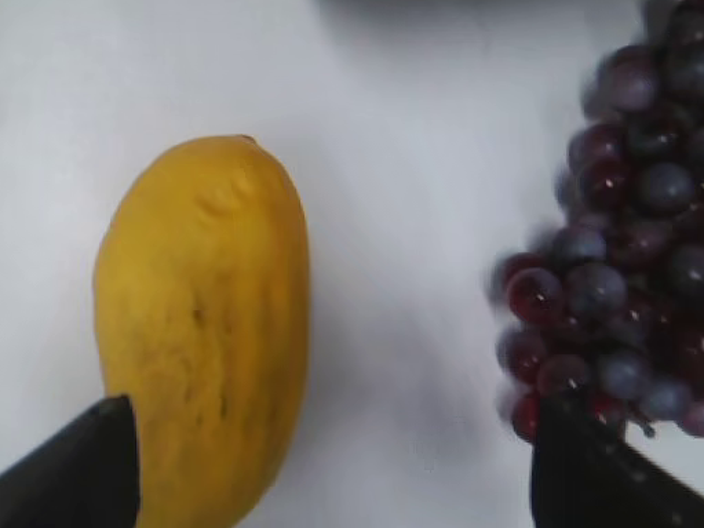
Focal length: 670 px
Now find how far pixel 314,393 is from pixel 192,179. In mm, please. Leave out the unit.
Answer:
78
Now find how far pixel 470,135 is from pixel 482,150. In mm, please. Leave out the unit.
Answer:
6
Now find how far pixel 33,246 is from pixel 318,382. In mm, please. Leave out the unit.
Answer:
89
